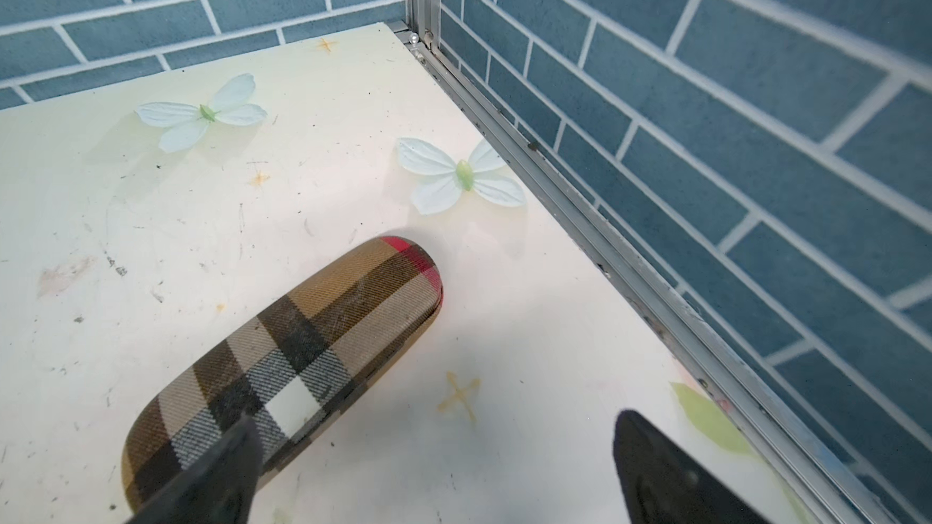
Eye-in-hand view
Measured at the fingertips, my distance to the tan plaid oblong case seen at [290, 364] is 9.2cm.
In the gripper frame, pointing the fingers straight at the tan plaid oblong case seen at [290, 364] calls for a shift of 6.3cm left and 3.8cm down.
